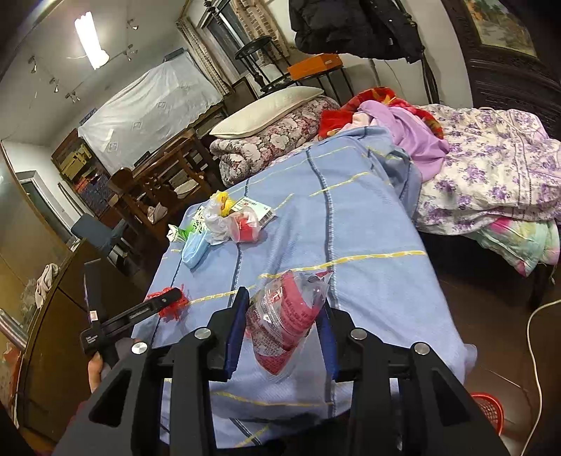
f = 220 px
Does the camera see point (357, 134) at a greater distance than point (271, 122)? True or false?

False

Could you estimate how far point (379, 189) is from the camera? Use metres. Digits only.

0.277

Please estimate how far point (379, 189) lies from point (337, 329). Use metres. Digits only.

0.250

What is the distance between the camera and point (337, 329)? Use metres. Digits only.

0.081

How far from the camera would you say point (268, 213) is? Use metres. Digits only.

0.340

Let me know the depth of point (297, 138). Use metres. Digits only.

1.077

